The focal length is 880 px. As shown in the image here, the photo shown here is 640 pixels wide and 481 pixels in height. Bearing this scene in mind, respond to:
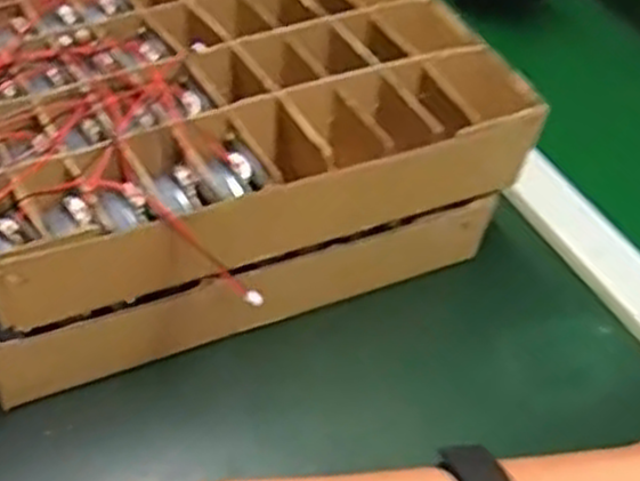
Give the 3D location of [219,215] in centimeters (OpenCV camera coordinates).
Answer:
(-4.9, -1.2, 42.8)

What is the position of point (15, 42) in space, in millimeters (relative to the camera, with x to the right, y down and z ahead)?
(-175, -114, 493)

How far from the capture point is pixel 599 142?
0.786m

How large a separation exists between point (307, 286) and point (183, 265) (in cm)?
9.0

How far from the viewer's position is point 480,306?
1.787 ft

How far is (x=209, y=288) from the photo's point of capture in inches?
18.22

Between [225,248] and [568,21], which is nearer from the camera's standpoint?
[225,248]

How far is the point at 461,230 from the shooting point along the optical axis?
0.538 m

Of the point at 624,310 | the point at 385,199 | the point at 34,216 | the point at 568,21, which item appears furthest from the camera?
the point at 568,21

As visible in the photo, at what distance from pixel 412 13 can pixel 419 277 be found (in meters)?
0.158

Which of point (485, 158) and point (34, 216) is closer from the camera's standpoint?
point (34, 216)

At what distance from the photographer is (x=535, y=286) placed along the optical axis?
1.808ft

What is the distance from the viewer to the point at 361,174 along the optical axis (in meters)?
0.459

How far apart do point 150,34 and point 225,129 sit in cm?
9.4

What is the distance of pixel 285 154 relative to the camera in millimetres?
501

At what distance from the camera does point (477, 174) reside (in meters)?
0.507

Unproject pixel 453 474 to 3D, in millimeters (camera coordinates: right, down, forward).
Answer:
(57, 103, 401)

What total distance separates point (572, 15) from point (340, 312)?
0.380m

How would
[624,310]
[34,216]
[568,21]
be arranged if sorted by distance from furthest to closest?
[568,21] > [624,310] > [34,216]

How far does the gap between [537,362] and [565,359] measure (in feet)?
0.052

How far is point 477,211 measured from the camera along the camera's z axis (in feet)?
1.758

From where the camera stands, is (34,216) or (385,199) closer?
(34,216)

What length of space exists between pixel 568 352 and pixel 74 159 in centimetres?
30.2
